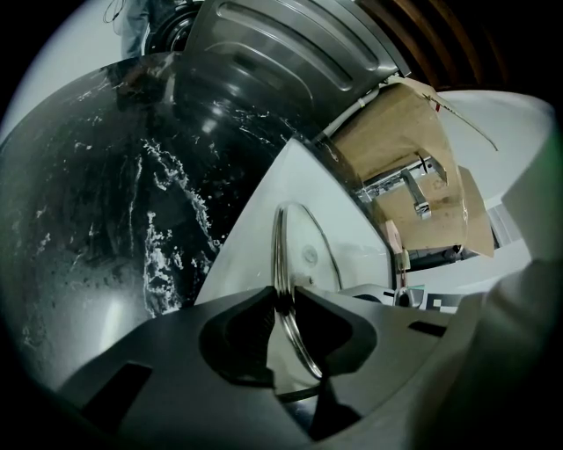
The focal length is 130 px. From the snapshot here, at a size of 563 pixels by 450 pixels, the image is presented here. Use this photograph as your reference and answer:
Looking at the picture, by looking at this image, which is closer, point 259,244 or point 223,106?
point 223,106

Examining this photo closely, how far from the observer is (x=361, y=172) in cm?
31.9

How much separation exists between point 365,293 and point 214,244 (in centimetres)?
20.4

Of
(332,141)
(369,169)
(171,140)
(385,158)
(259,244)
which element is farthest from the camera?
(332,141)

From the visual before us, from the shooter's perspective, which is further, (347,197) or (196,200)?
(347,197)

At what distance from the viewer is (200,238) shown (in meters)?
0.064

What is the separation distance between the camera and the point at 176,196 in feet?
0.205

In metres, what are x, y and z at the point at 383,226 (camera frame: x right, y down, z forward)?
(0.296, 0.008, 0.331)

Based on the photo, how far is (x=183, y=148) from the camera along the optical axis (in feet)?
0.234

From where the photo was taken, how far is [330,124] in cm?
35.9

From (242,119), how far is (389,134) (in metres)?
0.324

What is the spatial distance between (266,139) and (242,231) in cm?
11.9

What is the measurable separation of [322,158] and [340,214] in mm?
147

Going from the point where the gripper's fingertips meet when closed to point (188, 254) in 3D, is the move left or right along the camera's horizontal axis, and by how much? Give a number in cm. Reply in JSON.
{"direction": "left", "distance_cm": 5.6}

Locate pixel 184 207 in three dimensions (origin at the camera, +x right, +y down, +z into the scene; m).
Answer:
(-0.054, -0.009, 0.064)

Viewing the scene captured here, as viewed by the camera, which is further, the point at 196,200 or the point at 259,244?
the point at 259,244

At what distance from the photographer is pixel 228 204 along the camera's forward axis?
0.265 feet

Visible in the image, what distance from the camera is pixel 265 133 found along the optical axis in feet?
0.426

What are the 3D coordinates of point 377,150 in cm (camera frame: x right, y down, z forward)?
(23.4, -17.9, 25.9)

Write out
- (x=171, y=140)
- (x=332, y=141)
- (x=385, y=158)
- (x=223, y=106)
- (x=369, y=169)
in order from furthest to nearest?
1. (x=332, y=141)
2. (x=369, y=169)
3. (x=385, y=158)
4. (x=223, y=106)
5. (x=171, y=140)

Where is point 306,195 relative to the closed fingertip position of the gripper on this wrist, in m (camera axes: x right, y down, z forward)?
(0.046, -0.116, 0.177)

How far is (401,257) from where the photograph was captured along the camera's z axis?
408mm

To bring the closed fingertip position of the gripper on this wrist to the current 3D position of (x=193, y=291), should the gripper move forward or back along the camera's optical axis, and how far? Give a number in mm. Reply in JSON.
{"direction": "back", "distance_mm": 56}

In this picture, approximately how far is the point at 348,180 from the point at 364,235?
0.570 ft

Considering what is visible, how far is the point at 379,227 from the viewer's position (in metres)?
0.300

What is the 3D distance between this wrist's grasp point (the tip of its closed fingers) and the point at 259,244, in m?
0.093

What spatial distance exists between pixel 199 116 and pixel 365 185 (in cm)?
33.9
